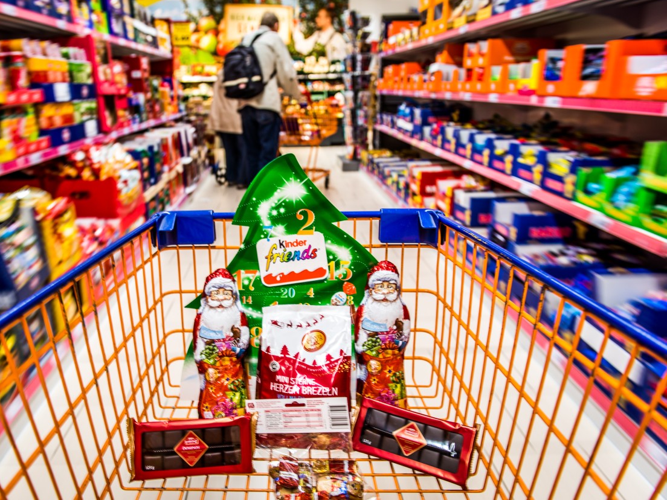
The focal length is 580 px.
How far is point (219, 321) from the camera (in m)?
0.923
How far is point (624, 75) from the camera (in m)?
1.305
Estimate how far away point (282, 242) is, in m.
0.953
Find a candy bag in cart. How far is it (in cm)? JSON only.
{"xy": [304, 378], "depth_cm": 91.5}
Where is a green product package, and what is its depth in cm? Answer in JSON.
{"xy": [290, 252], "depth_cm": 95.7}
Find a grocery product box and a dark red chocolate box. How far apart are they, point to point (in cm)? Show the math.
Grocery product box: at (530, 222), depth ~ 167.9 cm
Dark red chocolate box: at (191, 448), depth ~ 84.2 cm
Difference in the image plane ~ 93.0 cm
Depth difference = 167.9 - 84.2 = 83.7 cm
Straight-line distance = sqrt(difference in the image plane**2 + depth difference**2) = sqrt(93.0**2 + 83.7**2) = 125.1 cm
